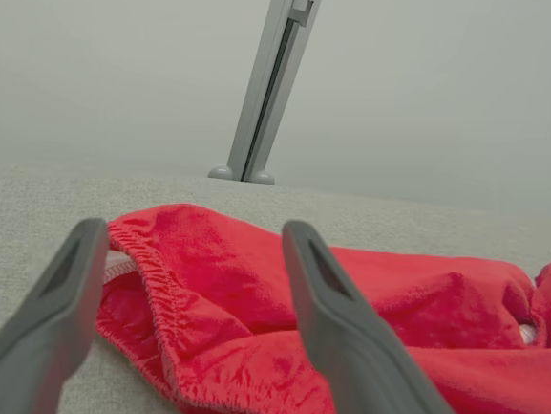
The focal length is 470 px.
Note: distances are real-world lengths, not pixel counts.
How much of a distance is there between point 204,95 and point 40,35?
23.4 centimetres

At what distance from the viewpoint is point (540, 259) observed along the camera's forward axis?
17.55 inches

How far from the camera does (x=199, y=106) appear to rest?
67.7 cm

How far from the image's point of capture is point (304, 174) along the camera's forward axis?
31.31 inches

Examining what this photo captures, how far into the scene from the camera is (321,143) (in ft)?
2.53

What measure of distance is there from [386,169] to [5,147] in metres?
0.61

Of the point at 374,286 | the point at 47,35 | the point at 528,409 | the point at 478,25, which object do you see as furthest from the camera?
the point at 478,25

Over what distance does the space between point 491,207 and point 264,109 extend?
1.609ft

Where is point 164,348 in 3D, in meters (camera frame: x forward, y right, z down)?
(0.182, -0.044, 0.056)

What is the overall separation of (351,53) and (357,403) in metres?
0.69

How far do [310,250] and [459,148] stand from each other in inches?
31.99

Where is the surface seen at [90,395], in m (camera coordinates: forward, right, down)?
(0.192, -0.080, 0.081)

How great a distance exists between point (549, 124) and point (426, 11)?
13.04 inches

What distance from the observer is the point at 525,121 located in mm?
844

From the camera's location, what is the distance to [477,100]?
79.7cm

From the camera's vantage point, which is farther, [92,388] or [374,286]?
[374,286]

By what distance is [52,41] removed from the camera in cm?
57.4

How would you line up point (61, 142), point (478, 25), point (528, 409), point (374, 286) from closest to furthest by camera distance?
point (528, 409), point (374, 286), point (61, 142), point (478, 25)

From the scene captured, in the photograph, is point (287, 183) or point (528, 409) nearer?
point (528, 409)

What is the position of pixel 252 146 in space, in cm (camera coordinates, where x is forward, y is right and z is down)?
(75.1, -3.8, -9.7)

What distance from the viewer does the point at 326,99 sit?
73.0 cm

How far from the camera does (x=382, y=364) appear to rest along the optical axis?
7.2 centimetres

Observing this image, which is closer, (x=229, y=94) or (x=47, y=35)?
(x=47, y=35)
